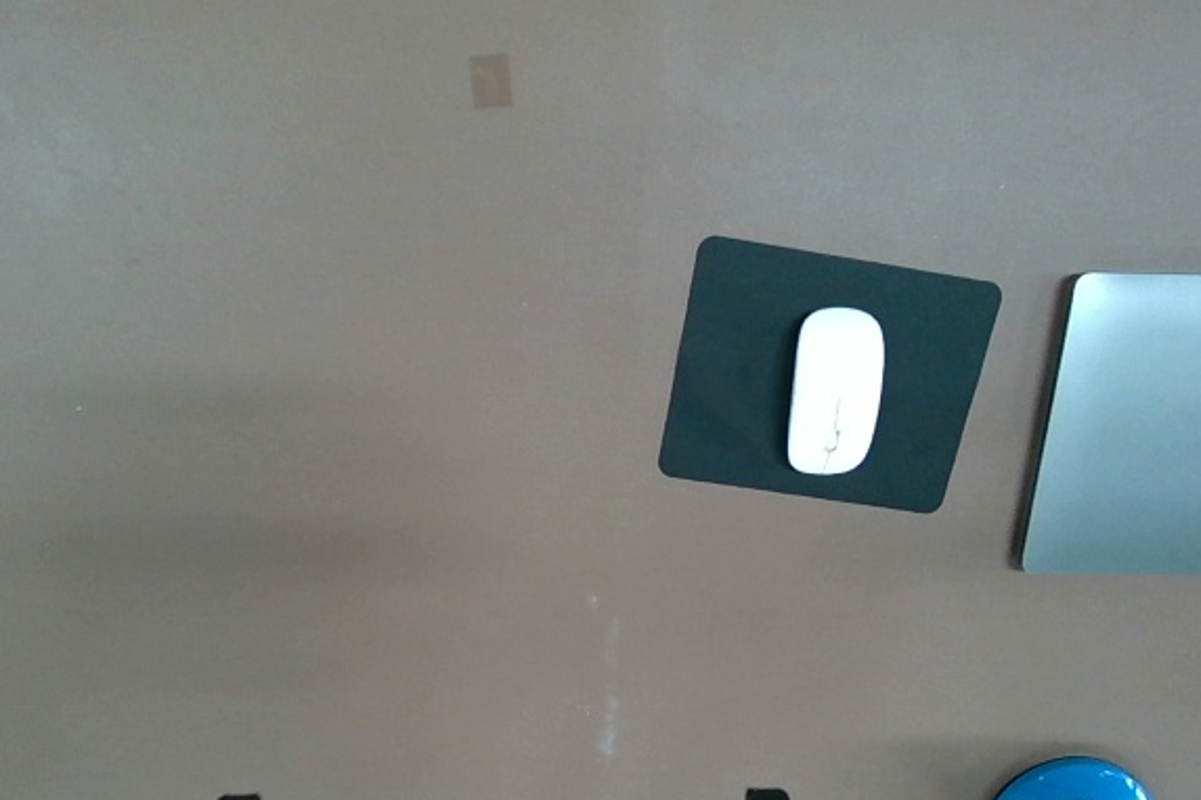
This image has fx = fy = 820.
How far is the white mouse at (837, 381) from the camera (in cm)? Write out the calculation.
Physical size ≈ 11.0 cm
Edges: (828, 473), (845, 309)
Apparent size = √((845 - 828)² + (473 - 309)²) = 165 px
Depth = focal length · physical size / apparent size = 820 · 11.0 / 165 = 54.7 cm
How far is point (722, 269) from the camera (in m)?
0.53
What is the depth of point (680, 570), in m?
0.59
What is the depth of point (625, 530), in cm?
58.1
